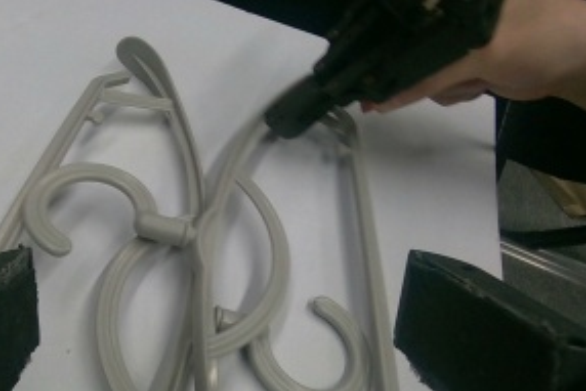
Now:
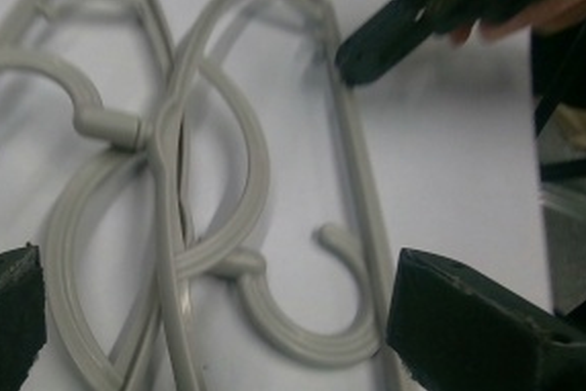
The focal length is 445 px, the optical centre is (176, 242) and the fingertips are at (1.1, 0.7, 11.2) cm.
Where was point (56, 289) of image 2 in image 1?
[105, 348]
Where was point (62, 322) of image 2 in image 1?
[110, 374]
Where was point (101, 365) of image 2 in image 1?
out of view
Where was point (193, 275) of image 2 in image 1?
[221, 354]
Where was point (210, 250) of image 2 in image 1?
[237, 335]
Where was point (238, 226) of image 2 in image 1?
[262, 314]
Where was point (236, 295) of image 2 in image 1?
[246, 358]
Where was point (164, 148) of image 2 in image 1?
[204, 249]
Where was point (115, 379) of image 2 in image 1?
out of view
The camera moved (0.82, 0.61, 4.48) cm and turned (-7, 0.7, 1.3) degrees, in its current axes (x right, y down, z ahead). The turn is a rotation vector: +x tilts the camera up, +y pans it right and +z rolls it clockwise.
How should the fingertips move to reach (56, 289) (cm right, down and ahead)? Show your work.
Same point in image 1: (105, 348)
Lens distortion: small
Without the rotation = (105, 348) rotated by (7, -0.7, -1.3) degrees = (103, 294)
Disparity in x = 103 - 56 = 47 px
Pixels from centre = 103 - 176 = -73 px
Depth = (focal length · move right - pixels from centre · move ahead) / disparity = (445 · 0.82 - (-73) · 4.48) / 47 = (364.9 - (-327.04)) / 47 = 691.94 / 47 = 14.7 cm
Right of the camera = (x - centre x) · depth / focal length = (56 - 176) · 14.7 / 445 = -4.0 cm
Down from the camera = (y - centre y) · depth / focal length = (289 - 242) · 14.7 / 445 = 1.6 cm
From the fingertips = (right, down, depth) - fingertips = (-4.0, 1.6, 14.7) - (1.1, 0.7, 11.2) = (-5.1, 0.9, 3.5) cm
Between the fingers? no
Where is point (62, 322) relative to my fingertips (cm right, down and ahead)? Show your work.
Same point in image 1: (110, 374)
Lens distortion: small
Without the rotation = (110, 374) rotated by (7, -0.7, -1.3) degrees = (109, 318)
Disparity in x = 109 - 62 = 47 px
Pixels from centre = 109 - 176 = -67 px
Depth = (focal length · move right - pixels from centre · move ahead) / disparity = (445 · 0.82 - (-67) · 4.48) / 47 = (364.9 - (-300.16)) / 47 = 665.06 / 47 = 14.2 cm
Right of the camera = (x - centre x) · depth / focal length = (62 - 176) · 14.2 / 445 = -3.6 cm
Down from the camera = (y - centre y) · depth / focal length = (322 - 242) · 14.2 / 445 = 2.6 cm
From the fingertips = (right, down, depth) - fingertips = (-3.6, 2.6, 14.2) - (1.1, 0.7, 11.2) = (-4.7, 1.9, 3.0) cm
Between the fingers? no
